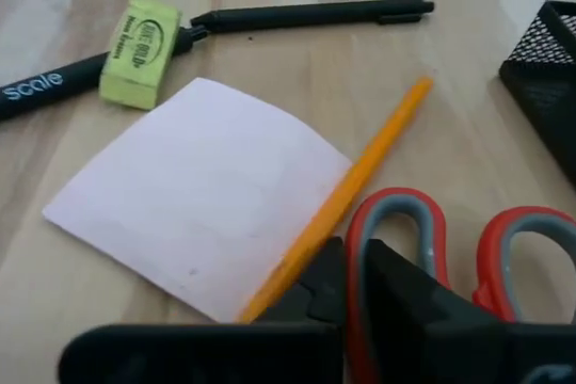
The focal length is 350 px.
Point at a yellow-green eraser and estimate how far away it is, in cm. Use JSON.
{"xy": [143, 38], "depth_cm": 11.7}
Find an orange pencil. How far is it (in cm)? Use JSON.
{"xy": [319, 229], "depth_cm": 9.1}
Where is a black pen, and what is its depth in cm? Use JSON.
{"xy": [5, 101], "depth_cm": 9.9}
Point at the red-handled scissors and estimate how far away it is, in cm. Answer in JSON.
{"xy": [542, 220], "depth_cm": 9.3}
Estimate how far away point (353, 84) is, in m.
0.127
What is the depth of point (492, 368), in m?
0.038
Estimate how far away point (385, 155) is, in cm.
11.1
